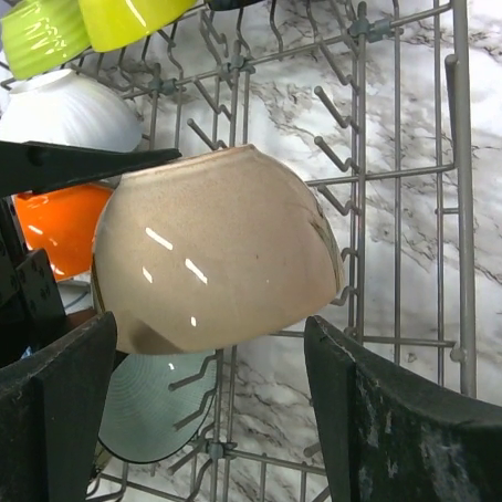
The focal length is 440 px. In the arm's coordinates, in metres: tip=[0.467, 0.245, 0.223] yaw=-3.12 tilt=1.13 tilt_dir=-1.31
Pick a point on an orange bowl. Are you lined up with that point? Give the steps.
Orange bowl: pixel (58, 220)
Where the gripper would land if lowered straight down: (214, 326)
Error right in the image: about -0.181 m
Error up in the image: about 0.093 m
Image right, in the arm's axes = (cos(yaw), sin(yaw)) = (cos(-3.12), sin(-3.12)) = (-1.000, -0.022)
Image up, in the arm's axes = (-sin(yaw), cos(yaw)) = (0.022, -1.000)
Move = error right * image right + error up * image up = -0.181 * (-1.000, -0.022) + 0.093 * (0.022, -1.000) = (0.183, -0.089) m
New position = tip + move = (0.467, 0.245) + (0.183, -0.089) = (0.650, 0.156) m
Length of the move = sqrt(0.183^2 + (-0.089)^2) = 0.203 m
Lined up (within 0.02 m)? 0.203 >= 0.02, so no
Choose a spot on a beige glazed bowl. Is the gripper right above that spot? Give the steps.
Beige glazed bowl: pixel (217, 253)
Where the gripper would land if lowered straight down: (214, 326)
Error right in the image: about 0.004 m
Error up in the image: about 0.025 m
Image right, in the arm's axes = (cos(yaw), sin(yaw)) = (cos(-3.12), sin(-3.12)) = (-1.000, -0.022)
Image up, in the arm's axes = (-sin(yaw), cos(yaw)) = (0.022, -1.000)
Move = error right * image right + error up * image up = 0.004 * (-1.000, -0.022) + 0.025 * (0.022, -1.000) = (-0.003, -0.025) m
New position = tip + move = (0.467, 0.245) + (-0.003, -0.025) = (0.464, 0.220) m
Length of the move = sqrt((-0.003)^2 + (-0.025)^2) = 0.025 m
Lined up (within 0.02 m)? 0.025 >= 0.02, so no
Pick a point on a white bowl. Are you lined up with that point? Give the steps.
White bowl: pixel (62, 107)
Where the gripper would land if lowered straight down: (214, 326)
Error right in the image: about -0.162 m
Error up in the image: about 0.172 m
Image right, in the arm's axes = (cos(yaw), sin(yaw)) = (cos(-3.12), sin(-3.12)) = (-1.000, -0.022)
Image up, in the arm's axes = (-sin(yaw), cos(yaw)) = (0.022, -1.000)
Move = error right * image right + error up * image up = -0.162 * (-1.000, -0.022) + 0.172 * (0.022, -1.000) = (0.166, -0.168) m
New position = tip + move = (0.467, 0.245) + (0.166, -0.168) = (0.633, 0.077) m
Length of the move = sqrt(0.166^2 + (-0.168)^2) = 0.236 m
Lined up (within 0.02 m)? 0.236 >= 0.02, so no
